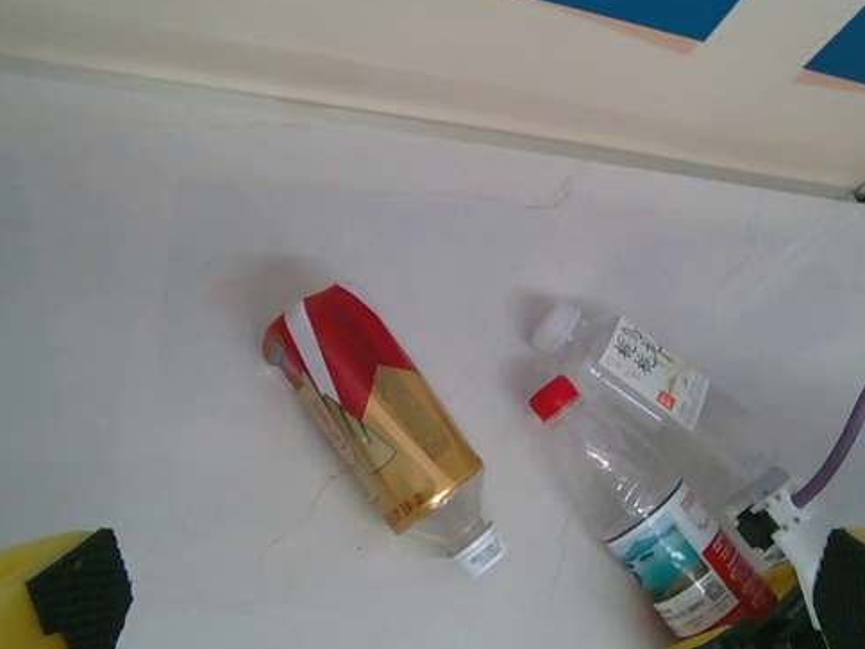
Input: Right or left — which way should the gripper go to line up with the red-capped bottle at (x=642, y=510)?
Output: right
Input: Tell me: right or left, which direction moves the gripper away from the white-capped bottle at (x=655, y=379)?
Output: left
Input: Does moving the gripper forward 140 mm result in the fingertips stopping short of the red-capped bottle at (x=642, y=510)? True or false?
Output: true
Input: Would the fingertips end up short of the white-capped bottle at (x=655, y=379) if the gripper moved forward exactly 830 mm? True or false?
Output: false
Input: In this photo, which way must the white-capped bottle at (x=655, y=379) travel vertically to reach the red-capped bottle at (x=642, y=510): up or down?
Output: down
